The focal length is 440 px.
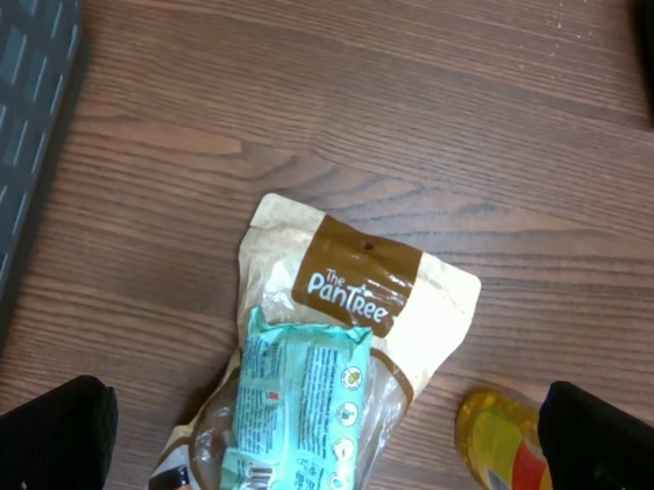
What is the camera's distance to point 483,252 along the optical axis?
0.32 m

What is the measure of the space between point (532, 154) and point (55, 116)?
0.32 meters

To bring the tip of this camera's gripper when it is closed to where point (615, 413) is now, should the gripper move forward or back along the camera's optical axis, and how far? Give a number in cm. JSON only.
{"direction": "back", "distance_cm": 1.7}

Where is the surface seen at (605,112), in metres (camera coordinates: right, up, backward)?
(0.209, 0.100, -0.332)

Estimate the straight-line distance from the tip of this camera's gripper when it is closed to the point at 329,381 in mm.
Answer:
150

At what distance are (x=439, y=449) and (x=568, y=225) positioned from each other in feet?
0.61

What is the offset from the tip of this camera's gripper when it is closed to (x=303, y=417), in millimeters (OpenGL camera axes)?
(-11, -60, -146)

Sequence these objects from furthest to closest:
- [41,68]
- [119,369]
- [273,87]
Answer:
1. [273,87]
2. [119,369]
3. [41,68]

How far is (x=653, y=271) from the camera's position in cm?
32.6

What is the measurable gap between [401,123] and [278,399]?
8.07 inches

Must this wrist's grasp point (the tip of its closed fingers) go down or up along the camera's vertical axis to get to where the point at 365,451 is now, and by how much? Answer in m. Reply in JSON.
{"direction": "down", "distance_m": 0.084}

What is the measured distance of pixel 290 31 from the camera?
318 millimetres

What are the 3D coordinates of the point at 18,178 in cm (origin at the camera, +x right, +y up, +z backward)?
(-16.9, 3.6, -23.7)

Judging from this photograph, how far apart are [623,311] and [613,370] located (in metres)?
0.04

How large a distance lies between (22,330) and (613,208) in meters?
0.42

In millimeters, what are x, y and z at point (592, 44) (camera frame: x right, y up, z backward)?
(201, 152, -335)

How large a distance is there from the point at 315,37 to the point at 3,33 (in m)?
0.19

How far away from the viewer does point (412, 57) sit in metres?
0.32

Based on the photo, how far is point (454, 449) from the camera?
306 millimetres

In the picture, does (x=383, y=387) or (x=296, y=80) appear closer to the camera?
(x=383, y=387)

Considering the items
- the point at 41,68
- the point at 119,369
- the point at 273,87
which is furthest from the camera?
the point at 273,87

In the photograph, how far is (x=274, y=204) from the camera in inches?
11.64

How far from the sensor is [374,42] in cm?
32.2

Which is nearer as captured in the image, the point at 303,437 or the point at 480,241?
the point at 303,437

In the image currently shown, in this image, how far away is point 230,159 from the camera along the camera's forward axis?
307mm

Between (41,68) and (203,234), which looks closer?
(41,68)

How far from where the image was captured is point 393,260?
11.04 inches
